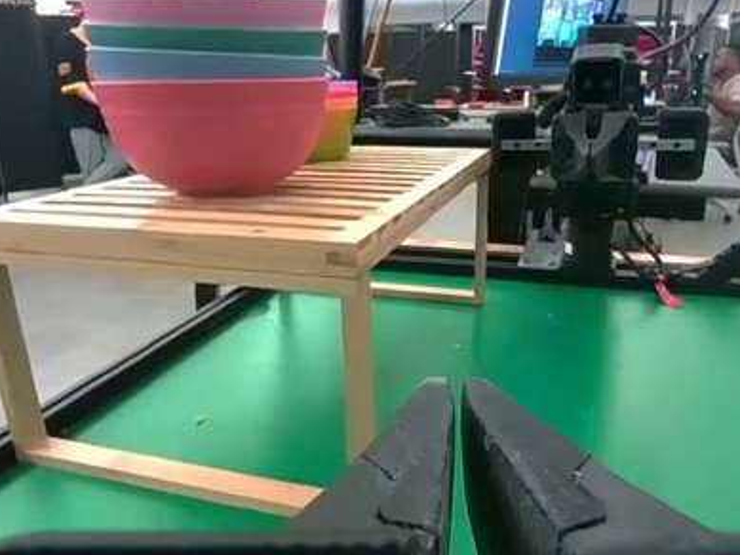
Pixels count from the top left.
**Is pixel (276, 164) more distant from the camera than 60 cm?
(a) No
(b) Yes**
(a) No

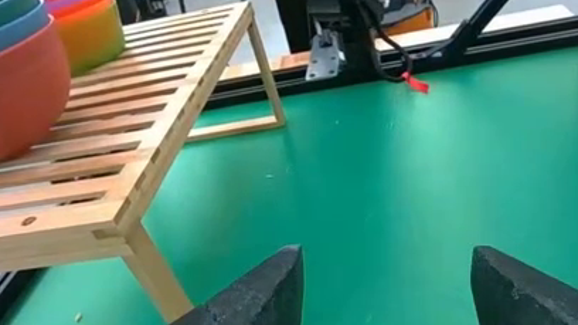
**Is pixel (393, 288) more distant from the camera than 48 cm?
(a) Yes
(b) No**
(b) No

